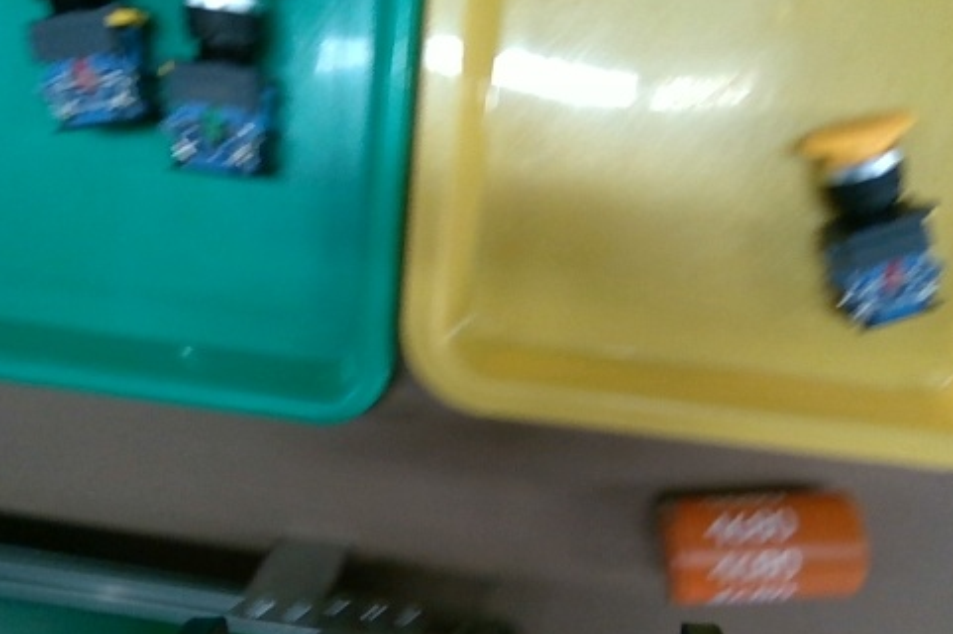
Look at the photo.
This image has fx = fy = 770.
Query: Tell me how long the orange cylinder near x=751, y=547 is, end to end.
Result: 8.6 centimeters.
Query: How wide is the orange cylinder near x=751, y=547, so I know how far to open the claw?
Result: 4.6 centimeters, roughly.
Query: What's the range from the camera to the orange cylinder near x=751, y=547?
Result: Roughly 32.2 centimeters from the viewpoint.
